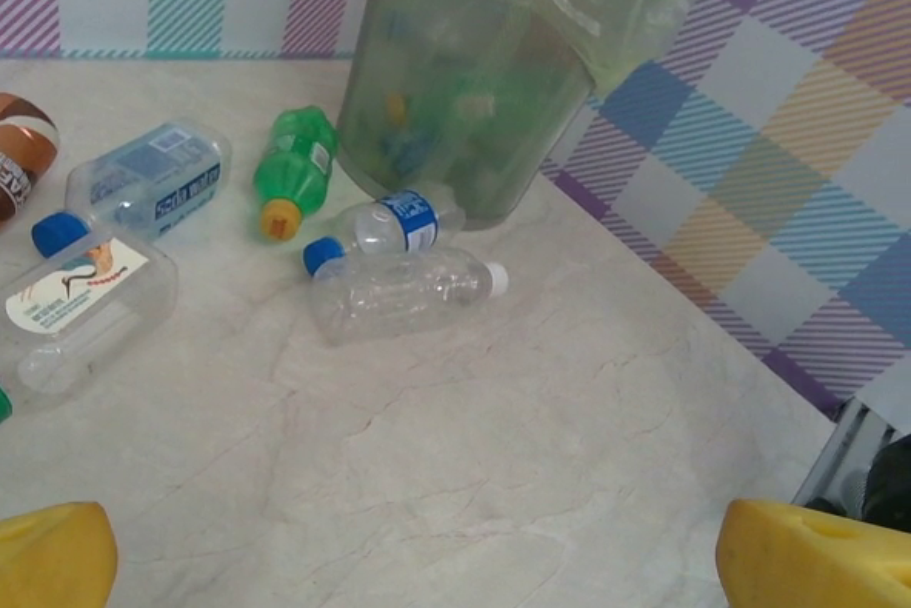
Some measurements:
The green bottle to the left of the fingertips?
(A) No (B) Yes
B
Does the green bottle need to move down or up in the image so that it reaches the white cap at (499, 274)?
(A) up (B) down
B
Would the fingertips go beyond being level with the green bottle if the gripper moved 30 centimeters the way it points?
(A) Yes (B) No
B
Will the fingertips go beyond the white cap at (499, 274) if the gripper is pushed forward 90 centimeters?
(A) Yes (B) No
A
